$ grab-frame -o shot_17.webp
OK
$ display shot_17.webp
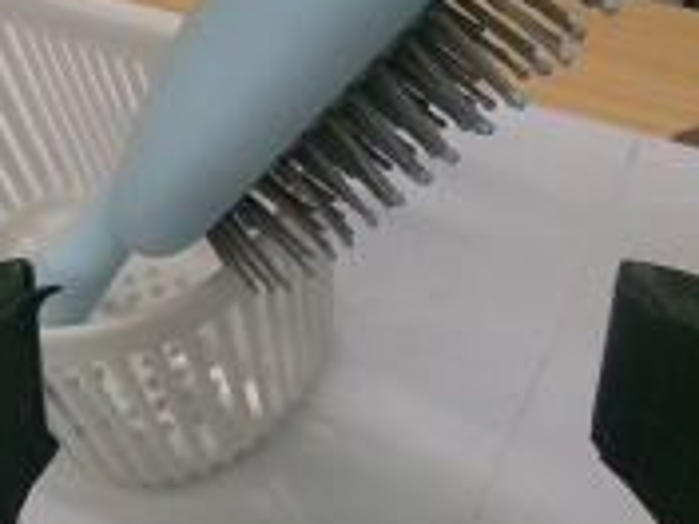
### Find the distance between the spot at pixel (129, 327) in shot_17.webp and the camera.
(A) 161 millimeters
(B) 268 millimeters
A

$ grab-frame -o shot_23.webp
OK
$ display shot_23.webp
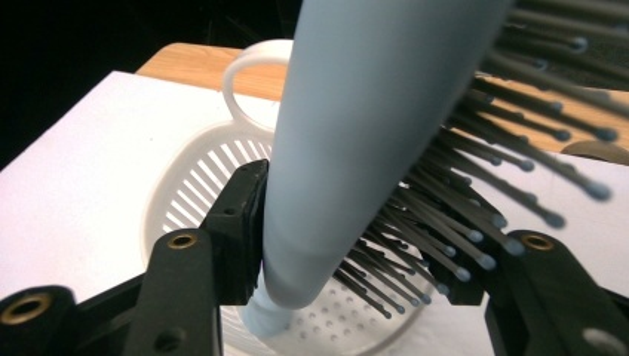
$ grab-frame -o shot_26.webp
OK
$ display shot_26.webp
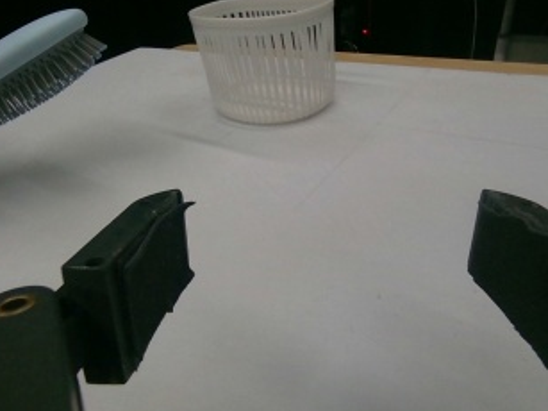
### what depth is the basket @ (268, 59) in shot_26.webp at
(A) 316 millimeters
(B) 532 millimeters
A

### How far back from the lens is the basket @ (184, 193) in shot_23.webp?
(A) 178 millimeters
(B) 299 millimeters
A

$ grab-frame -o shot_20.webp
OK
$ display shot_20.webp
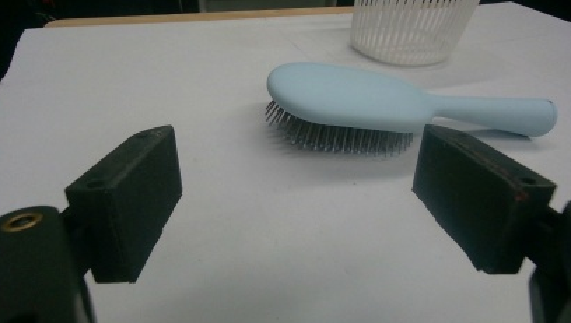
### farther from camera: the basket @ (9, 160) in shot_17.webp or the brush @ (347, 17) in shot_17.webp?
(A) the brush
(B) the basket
B

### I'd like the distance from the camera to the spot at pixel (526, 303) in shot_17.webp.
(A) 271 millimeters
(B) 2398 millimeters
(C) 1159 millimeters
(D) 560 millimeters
A

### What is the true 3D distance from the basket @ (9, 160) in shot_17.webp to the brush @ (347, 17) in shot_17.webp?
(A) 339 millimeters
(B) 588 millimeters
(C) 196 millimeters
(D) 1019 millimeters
C

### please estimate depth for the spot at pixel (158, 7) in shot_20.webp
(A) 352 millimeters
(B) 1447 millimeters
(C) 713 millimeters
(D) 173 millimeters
B

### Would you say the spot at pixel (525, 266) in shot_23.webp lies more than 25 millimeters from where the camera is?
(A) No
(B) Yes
B

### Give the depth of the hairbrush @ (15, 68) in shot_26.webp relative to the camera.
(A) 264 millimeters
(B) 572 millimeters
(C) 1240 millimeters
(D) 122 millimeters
A

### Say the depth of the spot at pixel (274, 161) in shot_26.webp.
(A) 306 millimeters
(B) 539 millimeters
A

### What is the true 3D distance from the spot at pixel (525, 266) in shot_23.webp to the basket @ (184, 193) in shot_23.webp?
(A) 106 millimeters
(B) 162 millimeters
B

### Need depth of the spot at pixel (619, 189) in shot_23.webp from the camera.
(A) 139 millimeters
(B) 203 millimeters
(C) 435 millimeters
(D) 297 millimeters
B

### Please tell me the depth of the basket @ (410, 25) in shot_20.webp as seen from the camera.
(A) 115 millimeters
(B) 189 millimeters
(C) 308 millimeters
C

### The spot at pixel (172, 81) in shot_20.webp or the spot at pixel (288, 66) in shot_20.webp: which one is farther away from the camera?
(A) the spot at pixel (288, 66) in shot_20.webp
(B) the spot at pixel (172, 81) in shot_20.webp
B

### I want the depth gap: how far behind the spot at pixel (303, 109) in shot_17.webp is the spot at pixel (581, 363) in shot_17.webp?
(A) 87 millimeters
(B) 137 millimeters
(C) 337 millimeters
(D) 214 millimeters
B

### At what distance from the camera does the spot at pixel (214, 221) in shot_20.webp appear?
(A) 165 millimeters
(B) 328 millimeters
A

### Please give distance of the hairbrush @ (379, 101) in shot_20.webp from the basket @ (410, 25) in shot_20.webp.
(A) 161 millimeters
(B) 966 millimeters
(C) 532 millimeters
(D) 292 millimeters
A

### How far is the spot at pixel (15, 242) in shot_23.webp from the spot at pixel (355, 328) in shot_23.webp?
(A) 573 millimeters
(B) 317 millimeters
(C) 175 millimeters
B

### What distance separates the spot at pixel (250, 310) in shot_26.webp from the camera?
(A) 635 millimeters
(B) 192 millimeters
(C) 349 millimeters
B

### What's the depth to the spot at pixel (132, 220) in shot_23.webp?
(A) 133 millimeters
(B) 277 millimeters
B

